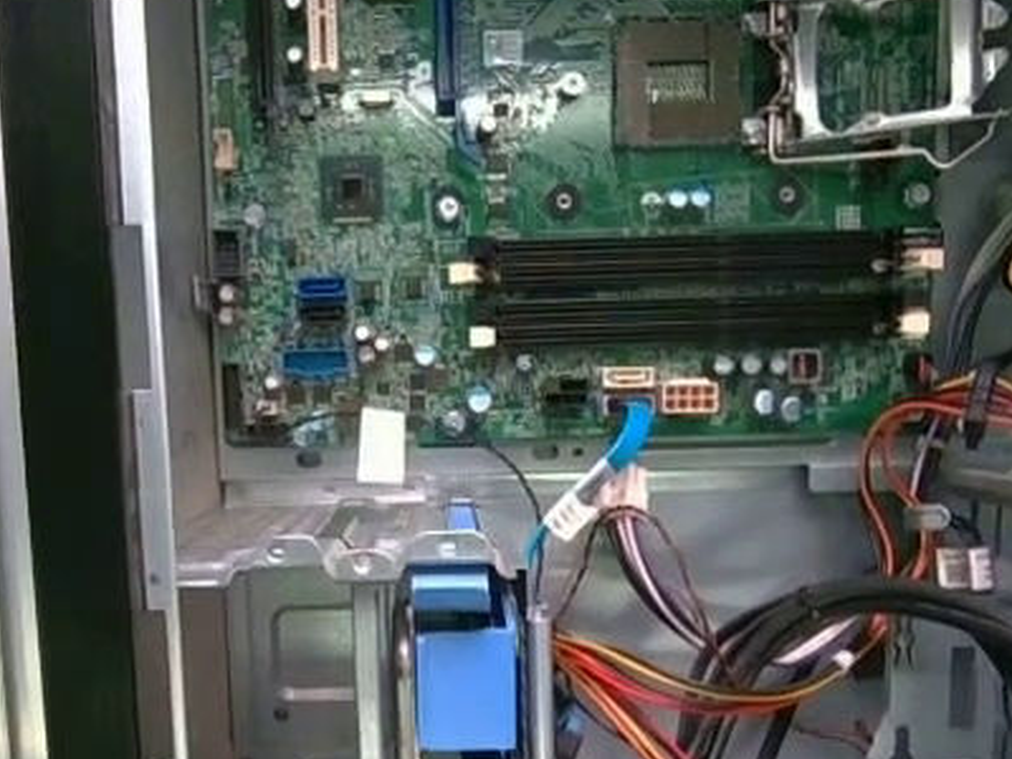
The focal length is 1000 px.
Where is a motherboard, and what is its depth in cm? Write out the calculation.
Pixel: (507, 221)
Endpoints: (211, 163), (927, 163)
Apparent size = 927 - 211 = 716 px
True size ≈ 24.4 cm
Depth = focal length · true size / apparent size = 1000 · 24.4 / 716 = 34.1 cm
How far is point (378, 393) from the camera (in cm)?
35.1
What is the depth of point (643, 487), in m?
0.353
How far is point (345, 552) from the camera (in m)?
0.216
